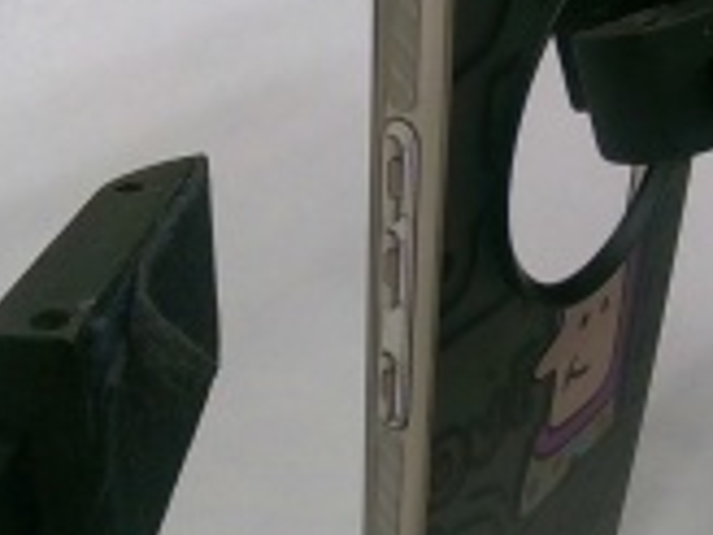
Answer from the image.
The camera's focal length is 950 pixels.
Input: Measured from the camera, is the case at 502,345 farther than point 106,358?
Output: Yes.
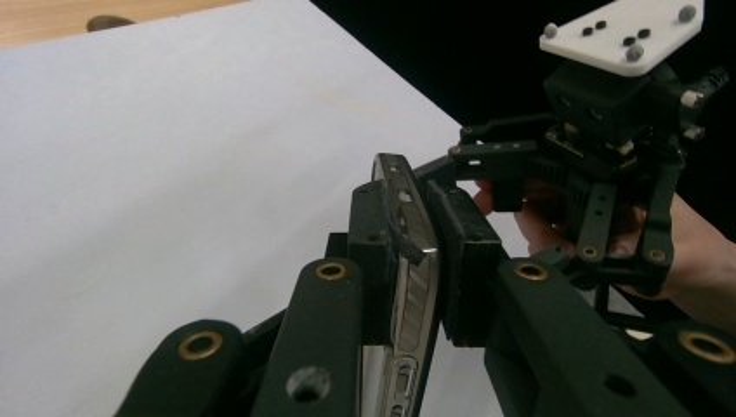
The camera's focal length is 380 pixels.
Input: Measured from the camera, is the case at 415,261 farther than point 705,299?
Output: No.
